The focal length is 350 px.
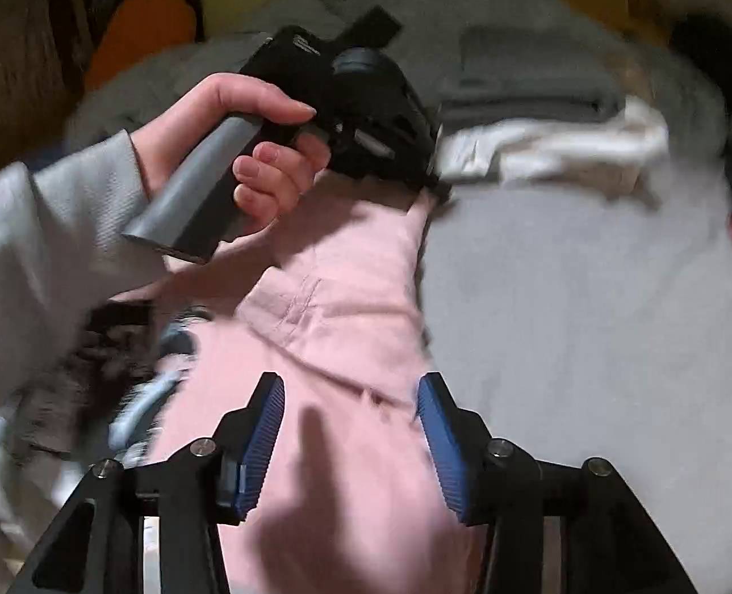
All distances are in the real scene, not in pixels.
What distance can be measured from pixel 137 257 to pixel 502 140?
0.869 ft

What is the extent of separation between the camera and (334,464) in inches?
4.98

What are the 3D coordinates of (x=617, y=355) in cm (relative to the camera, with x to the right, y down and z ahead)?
(12.6, 3.0, 14.0)

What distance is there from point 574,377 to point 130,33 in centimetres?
130.1

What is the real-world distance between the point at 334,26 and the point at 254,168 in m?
0.701

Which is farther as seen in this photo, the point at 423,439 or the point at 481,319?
the point at 481,319

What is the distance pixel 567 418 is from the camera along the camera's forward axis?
127mm

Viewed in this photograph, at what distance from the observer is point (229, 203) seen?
146mm

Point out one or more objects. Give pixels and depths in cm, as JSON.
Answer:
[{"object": "bed", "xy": [580, 306], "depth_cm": 16.5}]

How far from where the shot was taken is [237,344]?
170 millimetres

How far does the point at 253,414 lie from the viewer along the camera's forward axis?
91 millimetres

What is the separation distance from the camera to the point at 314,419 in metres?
0.141

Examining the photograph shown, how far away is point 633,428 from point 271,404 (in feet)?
0.498

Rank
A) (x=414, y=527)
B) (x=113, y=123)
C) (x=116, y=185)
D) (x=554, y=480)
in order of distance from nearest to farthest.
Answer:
(x=554, y=480) < (x=414, y=527) < (x=116, y=185) < (x=113, y=123)

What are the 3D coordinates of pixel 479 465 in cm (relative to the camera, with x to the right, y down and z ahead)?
(2.7, 4.0, 7.2)

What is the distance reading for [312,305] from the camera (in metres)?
0.161

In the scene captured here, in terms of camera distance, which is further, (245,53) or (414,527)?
(245,53)

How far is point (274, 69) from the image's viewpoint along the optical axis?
0.138m
